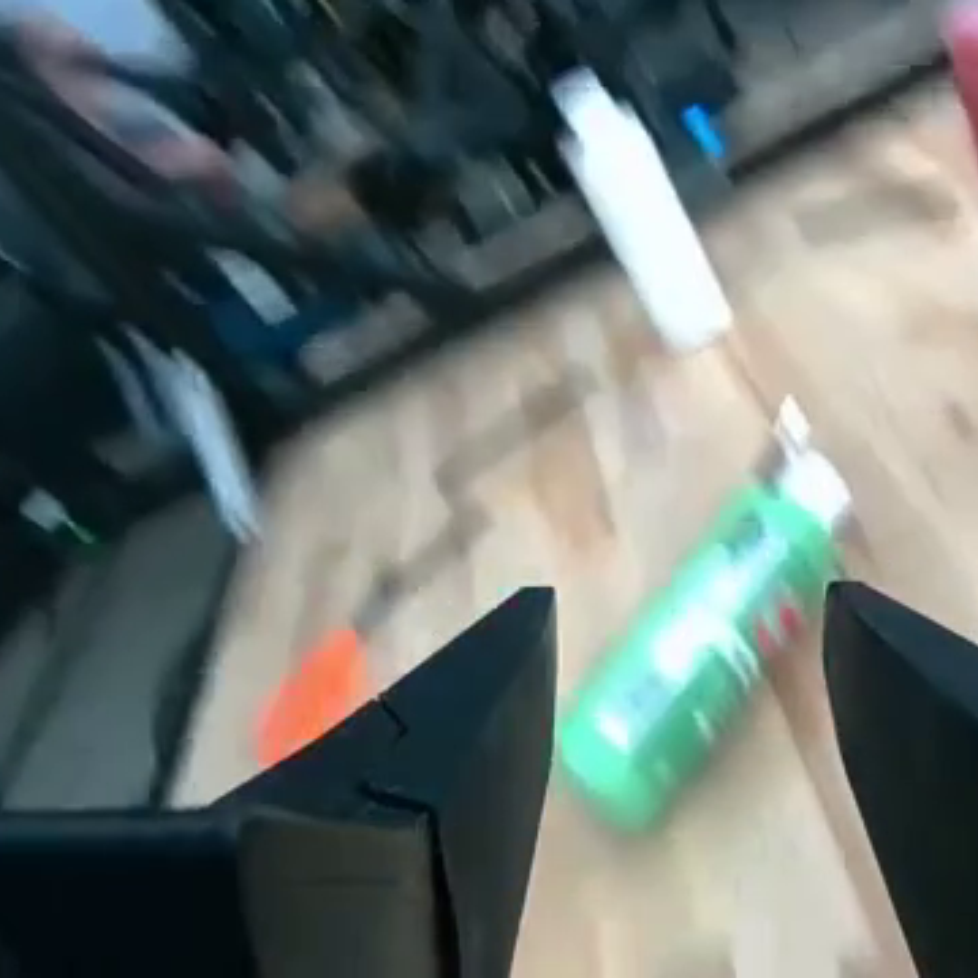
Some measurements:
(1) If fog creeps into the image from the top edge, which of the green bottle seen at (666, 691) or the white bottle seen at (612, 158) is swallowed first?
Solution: the white bottle
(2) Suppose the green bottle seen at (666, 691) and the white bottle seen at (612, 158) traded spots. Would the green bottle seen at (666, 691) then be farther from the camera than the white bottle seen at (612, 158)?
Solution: yes
